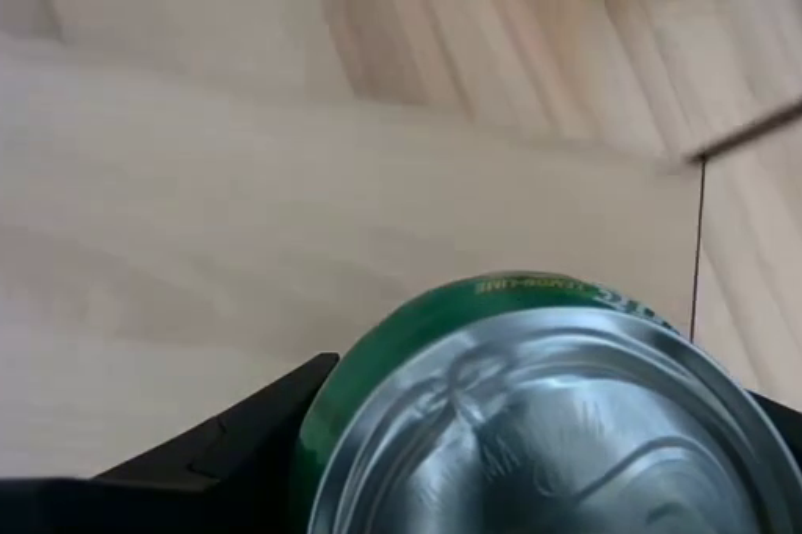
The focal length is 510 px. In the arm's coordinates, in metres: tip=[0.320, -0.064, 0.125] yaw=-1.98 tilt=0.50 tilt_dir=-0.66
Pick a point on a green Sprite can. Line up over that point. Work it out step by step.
Green Sprite can: at (528, 432)
Going straight down, the gripper lands at: (500, 372)
Offset right in the image ≈ -0.008 m, ignoring height (the point only appears right of the landing spot because of the viewpoint)
Offset up in the image ≈ -0.004 m
Image right, in the arm's axes = (cos(yaw), sin(yaw)) = (cos(-1.98), sin(-1.98)) = (-0.398, -0.917)
Image up, in the arm's axes = (-sin(yaw), cos(yaw)) = (0.917, -0.398)
Move = offset right × image right + offset up × image up = -0.008 × (-0.398, -0.917) + (-0.004) × (0.917, -0.398) = (0.000, 0.009) m
Goal = tip + move = (0.320, -0.064) + (0.000, 0.009) = (0.320, -0.055) m
Distance to move = √(0.000² + 0.009²) = 0.009 m
Lined up before the move (within 0.02 m)? 0.009 < 0.02, so yes
